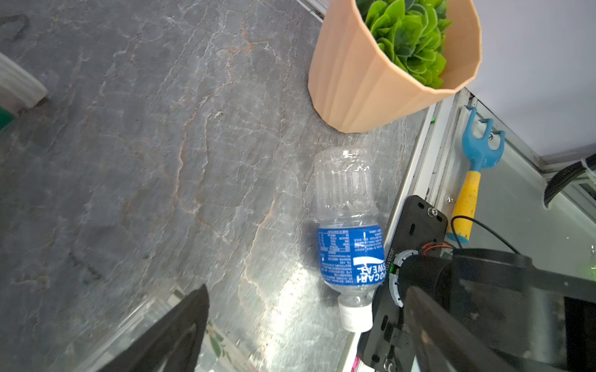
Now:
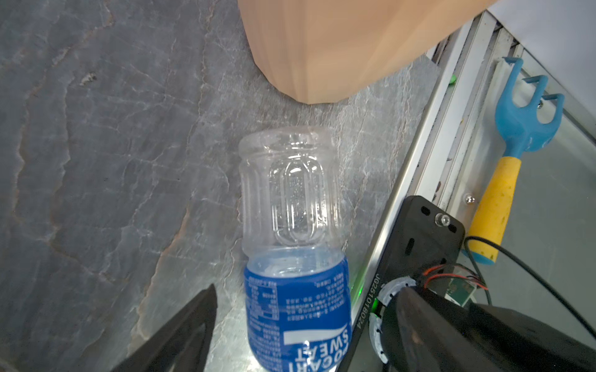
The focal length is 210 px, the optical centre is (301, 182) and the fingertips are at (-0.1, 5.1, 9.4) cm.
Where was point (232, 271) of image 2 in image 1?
[301, 239]
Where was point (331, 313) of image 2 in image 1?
[377, 249]
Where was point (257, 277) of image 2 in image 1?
[334, 229]
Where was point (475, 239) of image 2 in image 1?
[459, 217]
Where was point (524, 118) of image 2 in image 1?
[480, 145]
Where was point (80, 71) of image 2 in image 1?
[214, 110]
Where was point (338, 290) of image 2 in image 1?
[379, 238]
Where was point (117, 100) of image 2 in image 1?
[234, 128]
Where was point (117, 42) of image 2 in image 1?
[234, 93]
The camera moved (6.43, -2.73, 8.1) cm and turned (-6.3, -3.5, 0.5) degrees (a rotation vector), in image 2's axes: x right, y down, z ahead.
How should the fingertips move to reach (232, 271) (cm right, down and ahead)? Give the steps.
Same point in image 1: (301, 239)
Lens distortion: small
With the camera's turn undone = (301, 239) rotated by (6.3, 3.5, -0.5) degrees = (314, 215)
Shift in x = 314 − 232 = 82 px
Pixels from centre = 314 − 301 = 13 px
Depth = (focal length × move right − pixels from centre × move ahead) / shift = (210 × 6.43 − 13 × 8.1) / 82 = (1350.3 − 105.3) / 82 = 1245 / 82 = 15.2 cm
Right of the camera ≈ -5.0 cm
Down from the camera ≈ 5.9 cm
Offset = (right, down, depth) − fingertips = (-5.0, 5.9, 15.2) − (-0.1, 5.1, 9.4) = (-4.9, 0.8, 5.8) cm
Between the fingers? no
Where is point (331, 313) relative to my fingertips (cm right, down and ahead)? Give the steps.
Same point in image 1: (377, 249)
Lens distortion: small
With the camera's turn undone = (377, 249) rotated by (6.3, 3.5, -0.5) degrees = (390, 225)
Shift in y = 225 − 313 = -88 px
Pixels from centre = 225 − 182 = 43 px
Depth = (focal length × move down − pixels from centre × move ahead) / shift = (210 × (-2.73) − 43 × 8.1) / (-88) = (-573.3 − 348.3) / (-88) = -921.6 / (-88) = 10.5 cm
Right of the camera ≈ 1.5 cm
Down from the camera ≈ 6.1 cm
Offset = (right, down, depth) − fingertips = (1.5, 6.1, 10.5) − (-0.1, 5.1, 9.4) = (1.6, 1.0, 1.1) cm
Between the fingers? maybe
